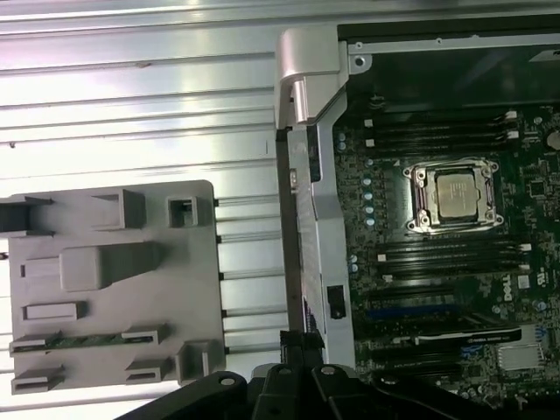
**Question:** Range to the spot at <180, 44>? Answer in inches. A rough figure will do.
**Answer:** About 15 in

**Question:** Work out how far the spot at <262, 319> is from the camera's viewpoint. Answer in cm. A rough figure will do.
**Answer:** About 37 cm

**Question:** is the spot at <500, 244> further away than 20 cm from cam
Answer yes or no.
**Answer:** Yes

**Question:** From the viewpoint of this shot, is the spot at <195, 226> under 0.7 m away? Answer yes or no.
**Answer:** Yes

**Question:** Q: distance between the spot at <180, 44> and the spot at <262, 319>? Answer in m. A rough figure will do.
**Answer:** About 0.31 m

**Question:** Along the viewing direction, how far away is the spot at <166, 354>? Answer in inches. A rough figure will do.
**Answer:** About 14 in

